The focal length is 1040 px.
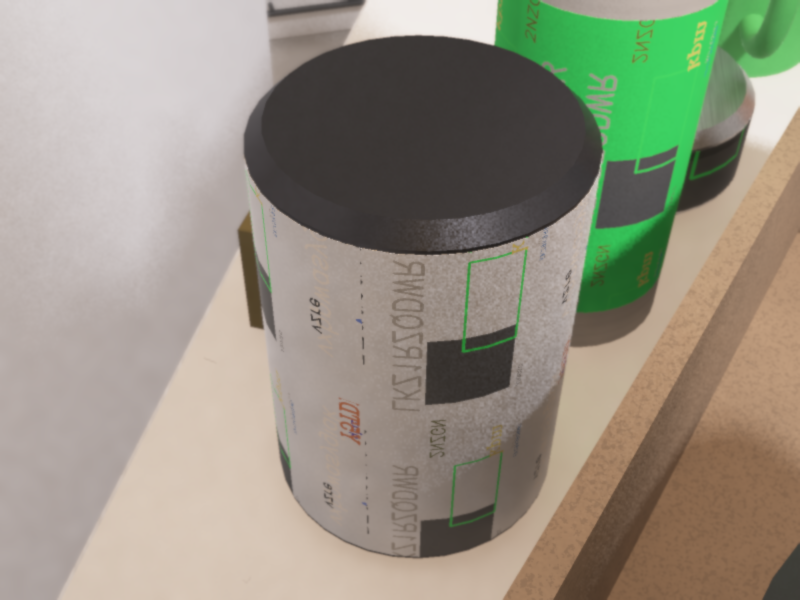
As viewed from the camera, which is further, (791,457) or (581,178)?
(791,457)

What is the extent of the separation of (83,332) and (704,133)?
0.483 metres

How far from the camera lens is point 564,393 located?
30.4 centimetres

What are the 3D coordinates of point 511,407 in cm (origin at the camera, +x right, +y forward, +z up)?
(2.4, 22.7, -2.4)

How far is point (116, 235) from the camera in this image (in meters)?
0.725

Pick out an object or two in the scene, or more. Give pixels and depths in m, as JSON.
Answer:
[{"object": "can", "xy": [419, 282], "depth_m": 0.193}]

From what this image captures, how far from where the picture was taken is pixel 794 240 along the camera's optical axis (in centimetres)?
34.9

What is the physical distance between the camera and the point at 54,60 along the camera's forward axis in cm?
60.6

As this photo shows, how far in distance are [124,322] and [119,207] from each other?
9.0 centimetres

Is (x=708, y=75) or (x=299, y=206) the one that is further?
(x=708, y=75)

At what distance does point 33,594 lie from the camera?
2.258ft

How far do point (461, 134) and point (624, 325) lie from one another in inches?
5.08

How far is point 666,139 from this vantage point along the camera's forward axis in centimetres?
26.8

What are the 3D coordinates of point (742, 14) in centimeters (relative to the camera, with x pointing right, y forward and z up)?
(13.5, 40.8, 11.2)

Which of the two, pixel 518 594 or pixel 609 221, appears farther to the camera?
pixel 609 221

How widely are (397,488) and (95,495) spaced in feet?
1.891

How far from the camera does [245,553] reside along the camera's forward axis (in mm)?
264

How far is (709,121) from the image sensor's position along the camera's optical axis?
343 millimetres
